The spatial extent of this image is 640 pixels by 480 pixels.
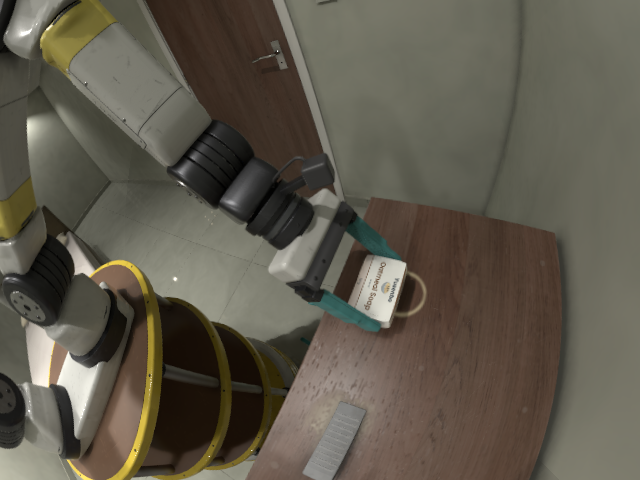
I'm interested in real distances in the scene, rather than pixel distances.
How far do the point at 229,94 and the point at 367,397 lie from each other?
4.926 ft

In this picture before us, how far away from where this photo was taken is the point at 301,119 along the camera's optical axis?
1192 mm

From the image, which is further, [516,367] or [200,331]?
[200,331]

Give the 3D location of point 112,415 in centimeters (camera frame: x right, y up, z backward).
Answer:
(-37.7, -31.9, -25.6)

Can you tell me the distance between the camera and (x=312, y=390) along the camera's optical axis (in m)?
0.33

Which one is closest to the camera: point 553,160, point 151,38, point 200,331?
point 553,160

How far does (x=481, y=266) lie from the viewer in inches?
14.50

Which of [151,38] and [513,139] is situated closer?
[513,139]

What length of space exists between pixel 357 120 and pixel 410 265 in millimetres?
898

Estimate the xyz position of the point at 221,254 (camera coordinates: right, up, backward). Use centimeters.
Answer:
(-69.6, -10.2, -166.3)

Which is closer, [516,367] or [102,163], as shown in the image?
[516,367]

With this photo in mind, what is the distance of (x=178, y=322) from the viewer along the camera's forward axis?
0.61 m

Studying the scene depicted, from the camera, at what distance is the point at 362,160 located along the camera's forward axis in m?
1.27

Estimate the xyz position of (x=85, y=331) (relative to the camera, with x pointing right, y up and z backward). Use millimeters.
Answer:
(-384, -150, -258)

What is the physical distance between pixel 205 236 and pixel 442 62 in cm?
188.6

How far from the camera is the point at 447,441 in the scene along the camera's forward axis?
0.23 m

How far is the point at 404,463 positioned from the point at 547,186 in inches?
25.56

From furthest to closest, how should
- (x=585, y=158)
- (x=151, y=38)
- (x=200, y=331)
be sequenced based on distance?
(x=151, y=38) → (x=200, y=331) → (x=585, y=158)

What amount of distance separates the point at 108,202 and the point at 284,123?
391.5 cm

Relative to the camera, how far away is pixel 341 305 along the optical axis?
0.891ft

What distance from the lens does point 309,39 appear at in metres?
0.79

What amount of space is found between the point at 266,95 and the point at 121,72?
3.873 feet

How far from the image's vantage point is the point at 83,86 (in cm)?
11.1
